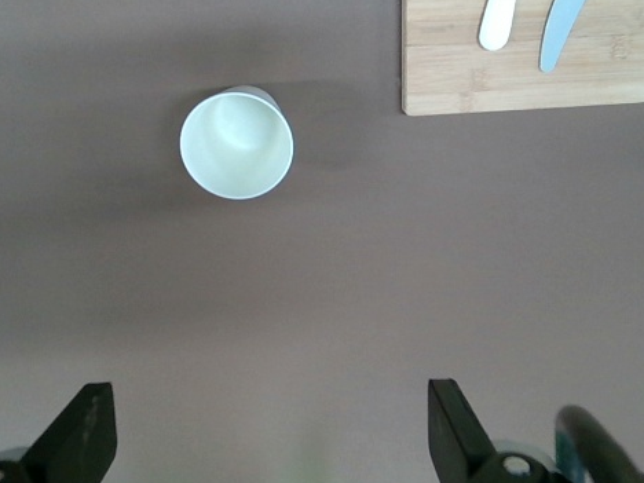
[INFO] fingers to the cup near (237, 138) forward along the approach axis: 11.1 inches
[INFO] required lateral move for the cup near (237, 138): Left
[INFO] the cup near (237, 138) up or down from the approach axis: Up
